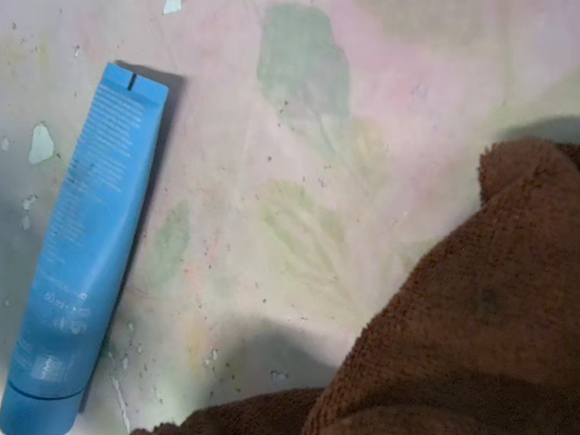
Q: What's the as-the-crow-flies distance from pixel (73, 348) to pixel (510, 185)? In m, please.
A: 0.180 metres or so.
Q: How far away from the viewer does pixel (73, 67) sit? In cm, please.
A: 20.9 centimetres.
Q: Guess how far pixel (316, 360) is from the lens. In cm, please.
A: Looks like 13.1 centimetres.
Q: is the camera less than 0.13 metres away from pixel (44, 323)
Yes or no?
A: No
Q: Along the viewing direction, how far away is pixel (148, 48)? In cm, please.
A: 18.2 centimetres or so.
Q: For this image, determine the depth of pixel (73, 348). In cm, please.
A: Estimated at 18.0 centimetres.
